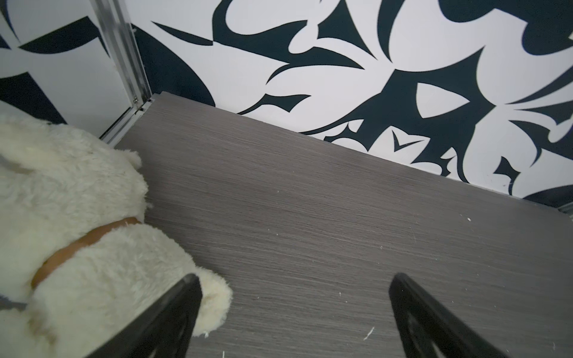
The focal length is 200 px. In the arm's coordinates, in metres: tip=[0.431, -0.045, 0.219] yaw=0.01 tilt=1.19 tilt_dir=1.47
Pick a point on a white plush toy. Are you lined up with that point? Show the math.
White plush toy: at (72, 184)
Going straight down, the gripper lands at: (248, 329)
Gap right in the image ~ -0.187 m
Gap up in the image ~ 0.091 m
Image right, in the arm's axes = (cos(yaw), sin(yaw)) = (cos(0.01), sin(0.01)) = (1.000, 0.010)
Image up, in the arm's axes = (-sin(yaw), cos(yaw)) = (-0.010, 1.000)
Move = gap right * image right + gap up * image up = -0.187 * (1.000, 0.010) + 0.091 * (-0.010, 1.000) = (-0.188, 0.089) m
Target = tip + move = (0.431, -0.045) + (-0.188, 0.089) = (0.243, 0.044) m
Distance to move = sqrt((-0.188)**2 + 0.089**2) = 0.208 m
Lined up (within 0.02 m)? 0.208 >= 0.02, so no
